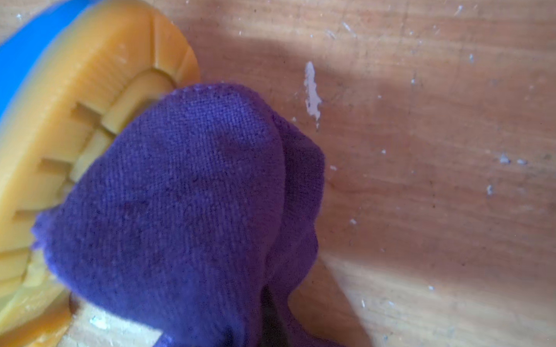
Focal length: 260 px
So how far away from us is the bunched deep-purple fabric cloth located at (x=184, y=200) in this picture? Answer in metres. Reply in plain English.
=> The z-distance from the camera to the bunched deep-purple fabric cloth located at (x=184, y=200) is 0.069 metres.
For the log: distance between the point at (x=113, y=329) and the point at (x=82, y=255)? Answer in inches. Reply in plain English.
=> In the real scene, the point at (x=113, y=329) and the point at (x=82, y=255) are separated by 5.4 inches, point to point.
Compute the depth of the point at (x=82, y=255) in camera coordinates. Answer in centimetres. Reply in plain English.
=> In camera coordinates, the point at (x=82, y=255) has a depth of 6.0 centimetres.
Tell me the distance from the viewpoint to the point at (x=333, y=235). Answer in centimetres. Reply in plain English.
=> From the lens, the point at (x=333, y=235) is about 14.5 centimetres away.
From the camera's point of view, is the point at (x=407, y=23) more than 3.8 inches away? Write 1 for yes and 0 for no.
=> 1
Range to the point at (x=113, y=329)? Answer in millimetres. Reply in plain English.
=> The range from the camera to the point at (x=113, y=329) is 162 millimetres.
